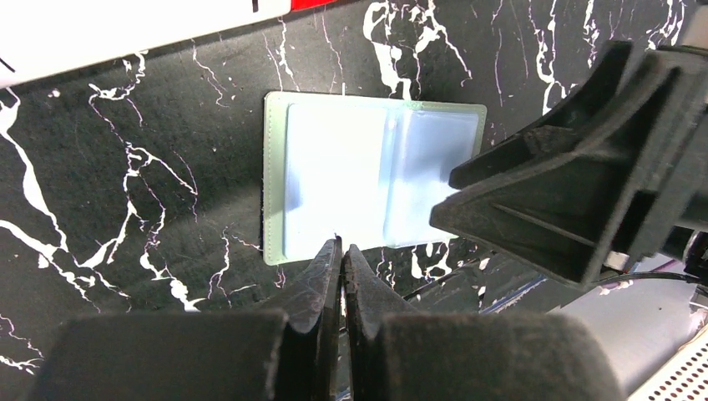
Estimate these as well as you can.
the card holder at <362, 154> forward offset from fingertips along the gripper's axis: 0.087 metres
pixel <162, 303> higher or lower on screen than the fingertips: lower
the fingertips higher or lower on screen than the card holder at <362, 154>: lower
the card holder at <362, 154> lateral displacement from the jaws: 0.012 metres to the right
